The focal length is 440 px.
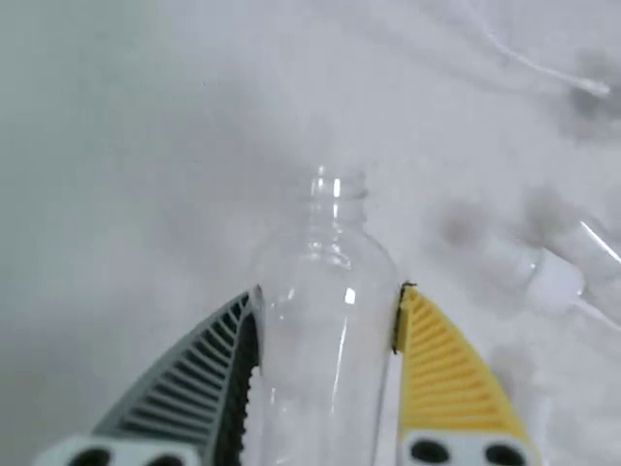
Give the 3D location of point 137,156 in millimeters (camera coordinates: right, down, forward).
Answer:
(-70, -32, 177)

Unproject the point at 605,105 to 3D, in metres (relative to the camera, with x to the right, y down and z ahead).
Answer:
(0.114, -0.051, 0.170)

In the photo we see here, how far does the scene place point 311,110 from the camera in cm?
17.4

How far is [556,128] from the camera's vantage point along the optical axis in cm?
17.1

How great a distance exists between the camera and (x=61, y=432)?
0.597 ft

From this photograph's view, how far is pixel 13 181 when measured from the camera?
0.180 m

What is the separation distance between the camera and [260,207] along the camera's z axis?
0.578 feet

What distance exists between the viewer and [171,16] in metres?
0.175

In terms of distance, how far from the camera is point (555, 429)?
0.175 meters

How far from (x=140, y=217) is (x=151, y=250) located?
0.046 feet

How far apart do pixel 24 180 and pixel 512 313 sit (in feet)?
0.669

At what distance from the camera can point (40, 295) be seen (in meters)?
0.181

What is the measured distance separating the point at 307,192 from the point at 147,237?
67mm

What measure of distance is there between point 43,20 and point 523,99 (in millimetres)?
194

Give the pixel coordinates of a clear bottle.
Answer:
(330,292)
